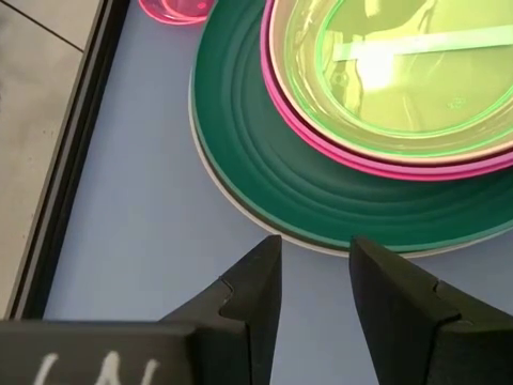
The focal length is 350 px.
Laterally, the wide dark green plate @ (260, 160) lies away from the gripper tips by 0.027 m left.
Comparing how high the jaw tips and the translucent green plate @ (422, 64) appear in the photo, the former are lower.
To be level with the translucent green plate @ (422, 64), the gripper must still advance 0.116 m.
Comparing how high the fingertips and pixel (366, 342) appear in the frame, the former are higher.
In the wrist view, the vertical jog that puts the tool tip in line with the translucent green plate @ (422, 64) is 0.059 m up.
